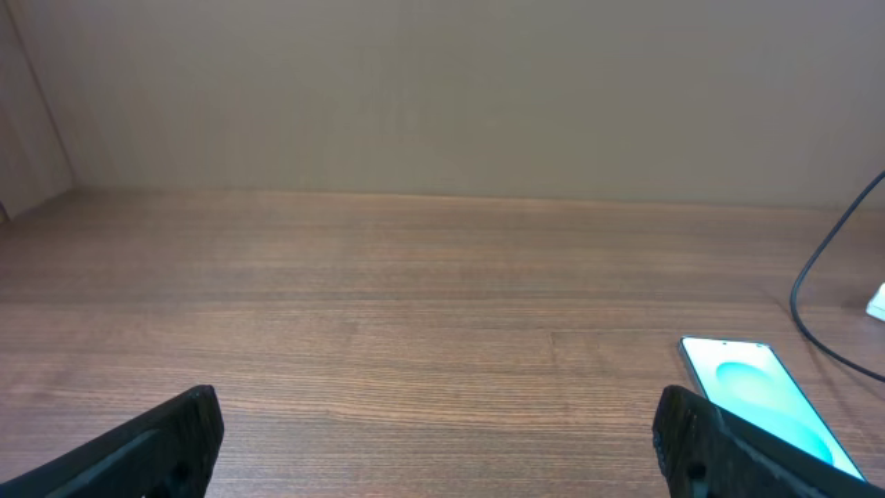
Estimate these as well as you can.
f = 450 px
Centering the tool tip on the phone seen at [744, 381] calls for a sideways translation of 8.7 in right.
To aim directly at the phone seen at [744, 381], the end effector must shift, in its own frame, down.
